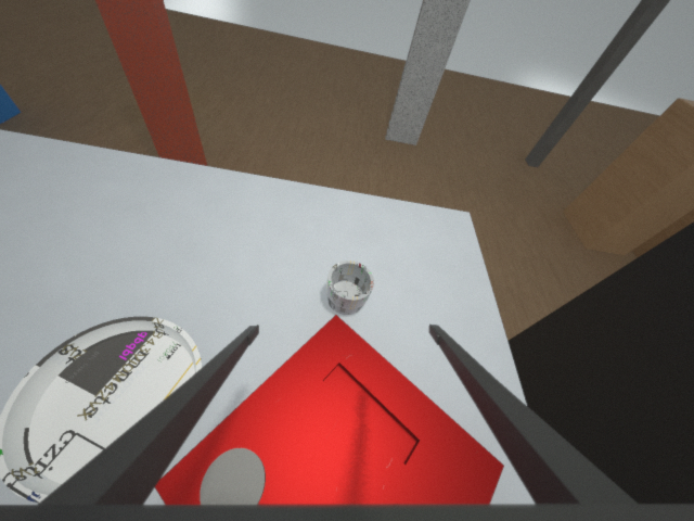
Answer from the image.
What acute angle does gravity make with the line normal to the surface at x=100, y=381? 0 deg
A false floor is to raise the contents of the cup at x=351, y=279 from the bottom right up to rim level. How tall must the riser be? 31 millimetres
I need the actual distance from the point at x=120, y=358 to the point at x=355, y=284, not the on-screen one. 218 millimetres
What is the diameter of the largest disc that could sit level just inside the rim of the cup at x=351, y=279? 40 millimetres
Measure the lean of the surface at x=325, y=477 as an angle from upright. 90 deg
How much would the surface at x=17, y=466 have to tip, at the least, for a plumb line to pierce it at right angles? 76 deg
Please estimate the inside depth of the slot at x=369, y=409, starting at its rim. 8 millimetres
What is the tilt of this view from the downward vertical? 39 deg
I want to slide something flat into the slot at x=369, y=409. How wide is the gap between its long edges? 22 millimetres
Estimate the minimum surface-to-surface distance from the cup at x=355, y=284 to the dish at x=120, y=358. 121 millimetres
